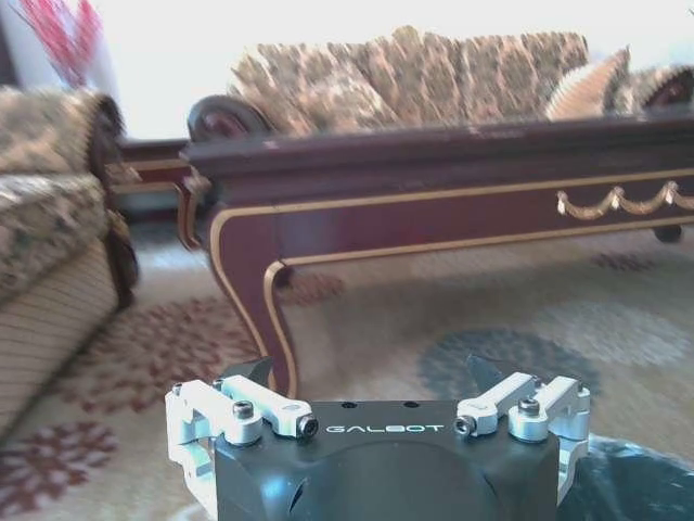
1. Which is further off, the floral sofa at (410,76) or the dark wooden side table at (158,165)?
the floral sofa
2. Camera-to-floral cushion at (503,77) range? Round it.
238 cm
